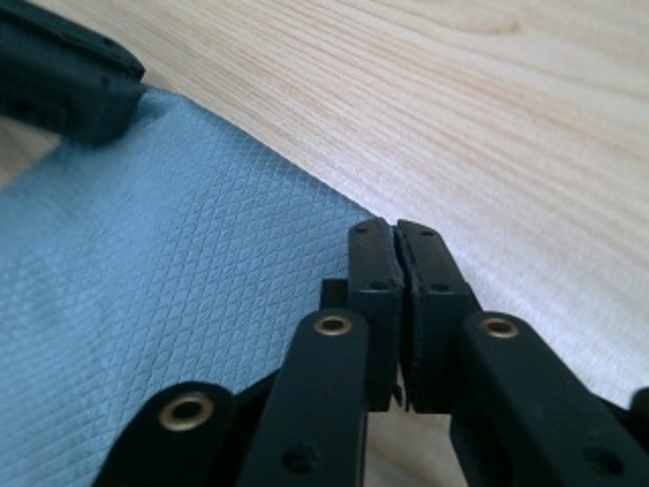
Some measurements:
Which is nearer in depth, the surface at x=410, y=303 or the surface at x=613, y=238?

surface at x=410, y=303

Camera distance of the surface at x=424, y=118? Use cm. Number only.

13.8

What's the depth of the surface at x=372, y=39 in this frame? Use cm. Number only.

15.7

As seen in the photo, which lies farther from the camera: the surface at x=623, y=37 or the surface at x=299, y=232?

surface at x=623, y=37

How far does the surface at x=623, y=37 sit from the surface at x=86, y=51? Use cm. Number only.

16.6

